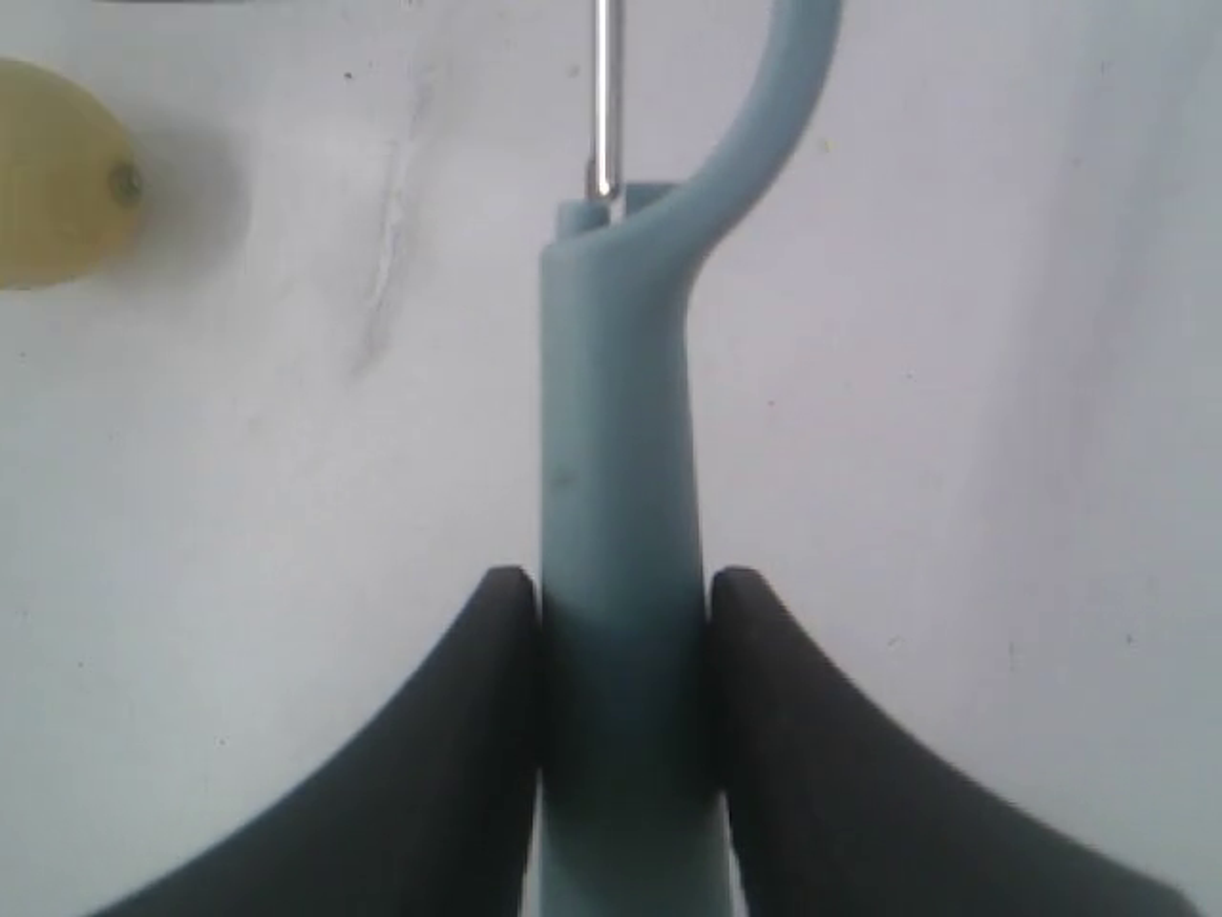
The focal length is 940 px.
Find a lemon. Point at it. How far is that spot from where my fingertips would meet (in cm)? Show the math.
Where the fingertips would meet: pixel (621, 681), depth ≈ 12.0 cm
Lemon: pixel (58, 170), depth ≈ 22.3 cm
Forward = object depth − fingertip depth = 22.3 − 12.0 = 10.3 cm
Right of the fingertips ≈ -13.1 cm
Down from the fingertips ≈ -9.1 cm
Straight-line distance = √(forward² + right² + down²) = √(10.3² + (-13.1)² + (-9.1)²) = 19.0 cm
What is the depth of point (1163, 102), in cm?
21.5
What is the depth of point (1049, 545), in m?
0.23
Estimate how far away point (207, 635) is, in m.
0.27
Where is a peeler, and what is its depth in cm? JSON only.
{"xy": [617, 440], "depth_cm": 10.9}
